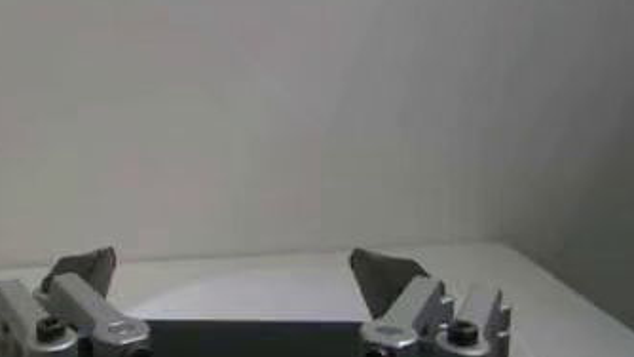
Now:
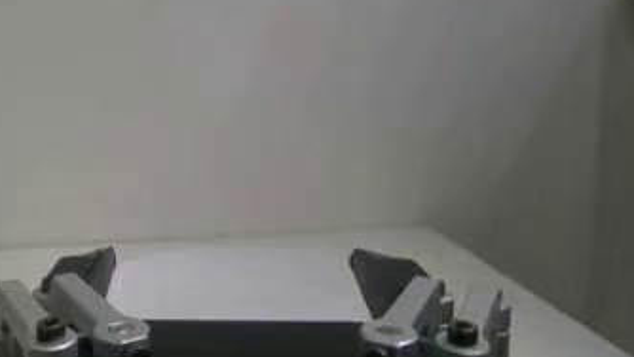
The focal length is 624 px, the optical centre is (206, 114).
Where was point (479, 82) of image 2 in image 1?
[552, 97]
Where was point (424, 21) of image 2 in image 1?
[493, 36]
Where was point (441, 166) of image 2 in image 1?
[513, 182]
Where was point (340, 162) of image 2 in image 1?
[408, 179]
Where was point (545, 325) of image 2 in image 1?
out of view
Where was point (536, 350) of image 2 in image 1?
out of view
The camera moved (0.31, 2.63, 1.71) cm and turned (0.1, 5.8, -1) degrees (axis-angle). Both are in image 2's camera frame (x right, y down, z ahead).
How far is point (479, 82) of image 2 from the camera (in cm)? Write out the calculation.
In image 1: (552, 97)
Lens distortion: small
With the camera's turn undone = (552, 97) rotated by (-0.1, -5.8, 1) degrees = (474, 104)
Shift in y = 104 - 82 = 22 px
Pixels from centre = 104 - 114 = -10 px
Depth = (focal length * move down - pixels from centre * move ahead) / shift = (624 * 2.63 - (-10) * 1.71) / 22 = (1641.12 - (-17.1)) / 22 = 1658.22 / 22 = 75.4 cm
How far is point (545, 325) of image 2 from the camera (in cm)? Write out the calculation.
In image 1: out of view, so can't triangulate
Depth ~ 47.2 cm
